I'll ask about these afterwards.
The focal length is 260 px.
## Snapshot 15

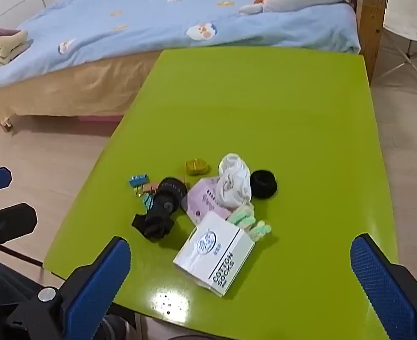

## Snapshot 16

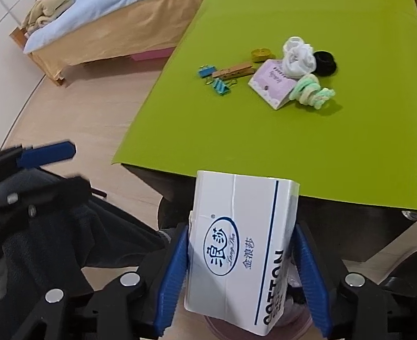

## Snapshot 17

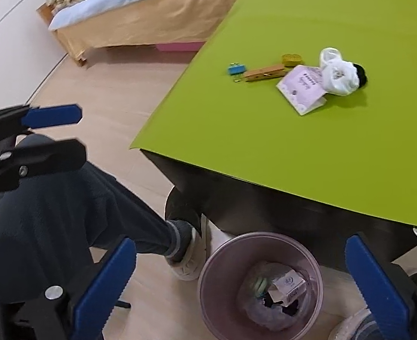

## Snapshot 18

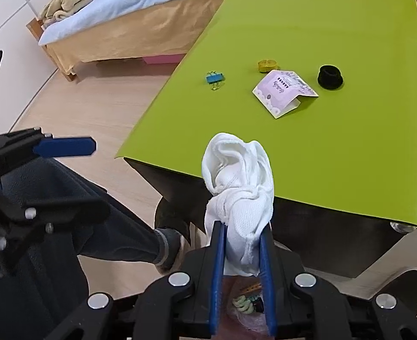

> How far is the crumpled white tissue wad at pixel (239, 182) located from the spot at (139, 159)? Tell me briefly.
Best guess: 26.9 centimeters.
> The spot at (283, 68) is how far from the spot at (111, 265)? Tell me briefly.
Somewhere around 72.3 centimeters.
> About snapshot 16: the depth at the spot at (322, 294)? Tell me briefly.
Depth: 7.0 centimeters.
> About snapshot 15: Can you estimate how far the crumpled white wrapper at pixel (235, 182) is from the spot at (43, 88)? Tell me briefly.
roughly 103.5 centimeters
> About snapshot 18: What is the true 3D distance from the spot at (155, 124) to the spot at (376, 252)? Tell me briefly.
Roughly 38.3 centimeters.
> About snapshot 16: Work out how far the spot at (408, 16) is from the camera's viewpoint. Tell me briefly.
Looks like 30.8 centimeters.
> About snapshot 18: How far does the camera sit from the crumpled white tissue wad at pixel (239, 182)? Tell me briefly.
13.3 centimeters from the camera.
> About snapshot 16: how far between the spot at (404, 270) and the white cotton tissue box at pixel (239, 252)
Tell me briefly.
Straight line: 55.1 centimeters.
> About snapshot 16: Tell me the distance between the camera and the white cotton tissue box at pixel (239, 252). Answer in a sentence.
I'd say 10.0 centimeters.
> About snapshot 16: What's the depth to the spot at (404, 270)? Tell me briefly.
Depth: 42.4 centimeters.
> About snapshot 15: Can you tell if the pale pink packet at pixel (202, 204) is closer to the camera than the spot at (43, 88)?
yes
